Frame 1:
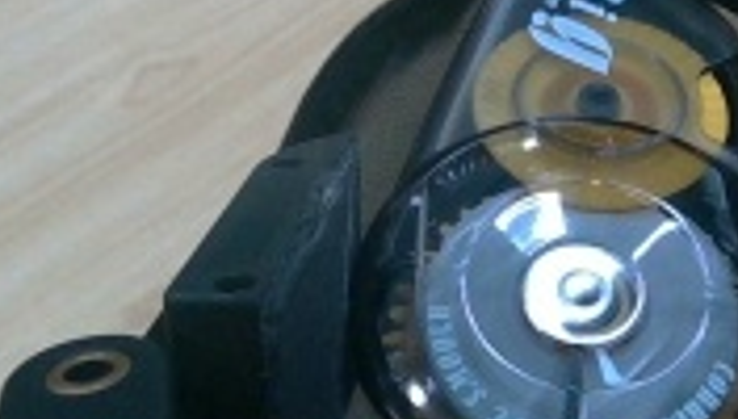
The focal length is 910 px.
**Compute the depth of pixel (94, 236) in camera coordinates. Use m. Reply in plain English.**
0.219 meters from the camera.

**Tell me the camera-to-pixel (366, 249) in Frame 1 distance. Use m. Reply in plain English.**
The camera is 0.100 meters from pixel (366, 249) in Frame 1.

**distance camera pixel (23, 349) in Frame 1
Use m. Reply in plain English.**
0.205 meters.

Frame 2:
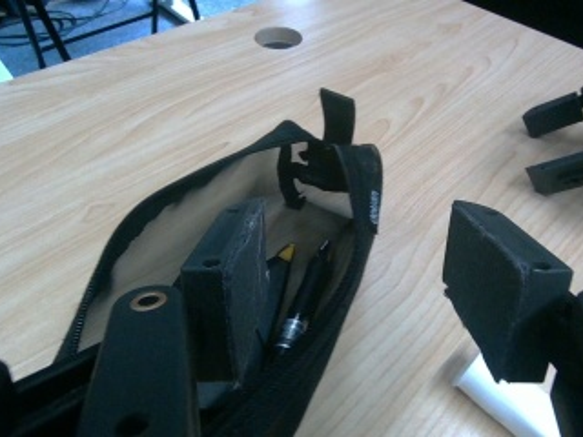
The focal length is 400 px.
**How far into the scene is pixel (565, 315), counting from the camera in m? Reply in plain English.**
I'd say 0.069 meters.

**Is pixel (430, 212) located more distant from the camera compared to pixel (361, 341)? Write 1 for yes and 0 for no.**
1

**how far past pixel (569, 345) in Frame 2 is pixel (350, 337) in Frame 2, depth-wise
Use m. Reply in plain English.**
It's 0.139 meters farther away.

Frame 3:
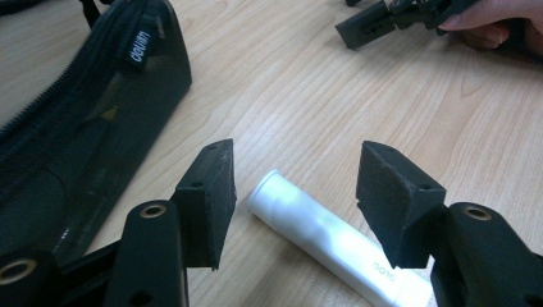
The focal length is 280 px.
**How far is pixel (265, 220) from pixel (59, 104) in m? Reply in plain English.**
roughly 0.096 meters

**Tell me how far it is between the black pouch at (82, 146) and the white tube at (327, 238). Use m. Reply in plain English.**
That's roughly 0.107 meters.

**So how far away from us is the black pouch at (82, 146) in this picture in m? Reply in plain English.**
Approximately 0.101 meters.

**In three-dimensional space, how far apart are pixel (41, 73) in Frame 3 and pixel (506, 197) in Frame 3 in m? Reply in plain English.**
Roughly 0.326 meters in a straight line.

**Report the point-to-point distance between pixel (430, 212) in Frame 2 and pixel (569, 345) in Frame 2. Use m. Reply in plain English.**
About 0.199 meters.

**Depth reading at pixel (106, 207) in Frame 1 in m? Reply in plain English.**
I'd say 0.223 meters.

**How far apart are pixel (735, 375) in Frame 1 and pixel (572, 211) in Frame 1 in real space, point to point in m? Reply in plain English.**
0.024 meters or so.

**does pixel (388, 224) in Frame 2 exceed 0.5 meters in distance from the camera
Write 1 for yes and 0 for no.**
0

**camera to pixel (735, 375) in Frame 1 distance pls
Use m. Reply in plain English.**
Estimated at 0.088 meters.

